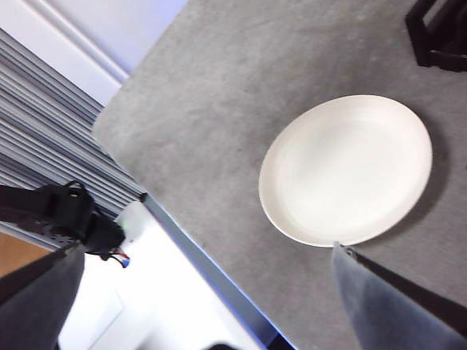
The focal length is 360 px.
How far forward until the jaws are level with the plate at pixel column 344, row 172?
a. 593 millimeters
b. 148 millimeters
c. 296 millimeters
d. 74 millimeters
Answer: c.
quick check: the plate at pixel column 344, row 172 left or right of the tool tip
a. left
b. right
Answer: b.
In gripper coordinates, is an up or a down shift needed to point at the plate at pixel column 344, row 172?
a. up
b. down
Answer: b.
